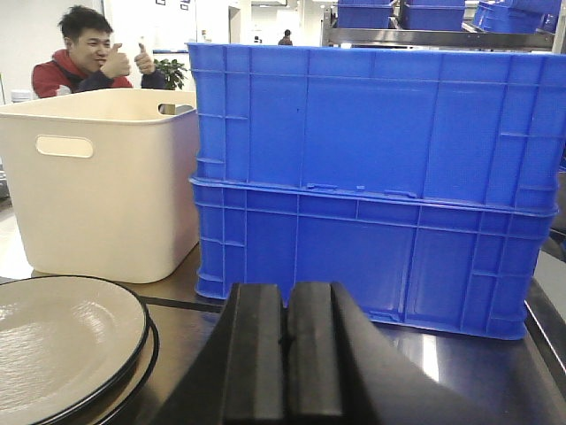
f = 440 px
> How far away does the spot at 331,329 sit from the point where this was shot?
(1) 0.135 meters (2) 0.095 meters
(2)
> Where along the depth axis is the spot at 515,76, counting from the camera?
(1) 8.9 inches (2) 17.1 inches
(2)
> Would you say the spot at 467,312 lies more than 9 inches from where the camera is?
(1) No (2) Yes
(2)
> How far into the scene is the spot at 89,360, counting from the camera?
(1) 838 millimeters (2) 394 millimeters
(2)
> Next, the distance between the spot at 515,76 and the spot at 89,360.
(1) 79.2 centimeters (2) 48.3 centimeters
(2)
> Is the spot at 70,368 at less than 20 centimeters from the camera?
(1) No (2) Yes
(1)
